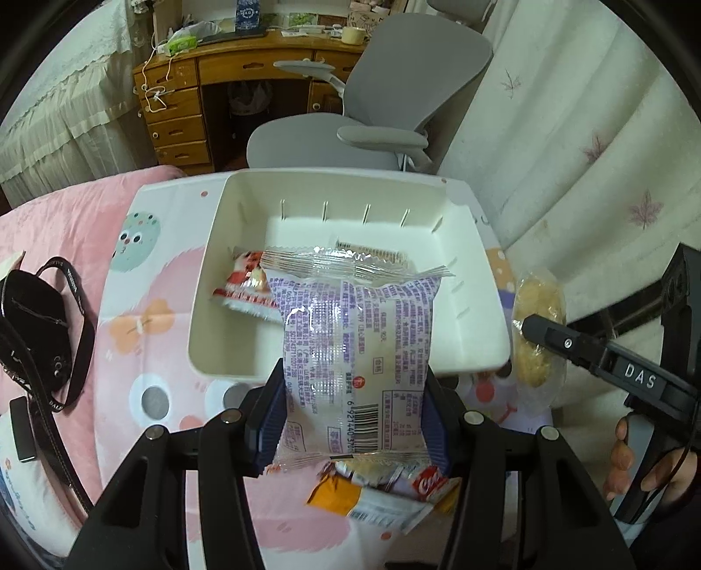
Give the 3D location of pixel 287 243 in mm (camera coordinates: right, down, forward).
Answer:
(-85, -74, 360)

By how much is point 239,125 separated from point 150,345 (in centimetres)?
153.1

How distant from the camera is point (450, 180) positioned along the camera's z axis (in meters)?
0.498

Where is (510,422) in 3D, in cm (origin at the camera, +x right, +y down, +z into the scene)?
(22.9, 17.7, 30.5)

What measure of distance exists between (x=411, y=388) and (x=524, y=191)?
46.6 centimetres

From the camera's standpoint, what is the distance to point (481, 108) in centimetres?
43.1

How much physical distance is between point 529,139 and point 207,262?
22.33 inches

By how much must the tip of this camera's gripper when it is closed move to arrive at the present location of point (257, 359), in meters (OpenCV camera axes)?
(-0.103, 0.035, 0.158)

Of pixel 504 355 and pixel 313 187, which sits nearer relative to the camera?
pixel 504 355

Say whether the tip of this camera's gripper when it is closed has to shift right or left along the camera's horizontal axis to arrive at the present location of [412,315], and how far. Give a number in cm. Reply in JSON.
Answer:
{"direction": "right", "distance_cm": 2.4}

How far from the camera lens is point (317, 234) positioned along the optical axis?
37.3 centimetres

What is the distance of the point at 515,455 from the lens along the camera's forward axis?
59mm

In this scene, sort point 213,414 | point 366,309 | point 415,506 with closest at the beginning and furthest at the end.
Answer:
point 366,309 < point 415,506 < point 213,414

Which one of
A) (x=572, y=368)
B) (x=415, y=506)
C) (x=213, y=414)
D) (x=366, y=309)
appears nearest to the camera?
(x=366, y=309)

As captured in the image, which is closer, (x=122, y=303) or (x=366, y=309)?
(x=366, y=309)

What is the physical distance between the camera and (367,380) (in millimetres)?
98

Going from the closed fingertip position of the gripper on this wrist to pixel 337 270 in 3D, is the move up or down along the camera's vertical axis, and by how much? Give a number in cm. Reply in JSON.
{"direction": "up", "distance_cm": 4.9}

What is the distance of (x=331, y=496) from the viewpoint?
220 mm

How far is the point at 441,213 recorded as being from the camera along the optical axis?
381mm

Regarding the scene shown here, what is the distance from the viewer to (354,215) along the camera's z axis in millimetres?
382

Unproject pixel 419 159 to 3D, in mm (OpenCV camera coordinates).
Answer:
(191, -374, 652)

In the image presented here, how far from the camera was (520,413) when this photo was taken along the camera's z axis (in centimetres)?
31.3

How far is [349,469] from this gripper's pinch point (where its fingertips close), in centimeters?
15.0

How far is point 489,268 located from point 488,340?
85 mm

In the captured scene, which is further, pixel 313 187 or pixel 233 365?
pixel 313 187

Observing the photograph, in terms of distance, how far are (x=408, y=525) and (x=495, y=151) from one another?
0.666m

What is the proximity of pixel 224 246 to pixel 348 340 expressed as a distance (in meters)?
0.248
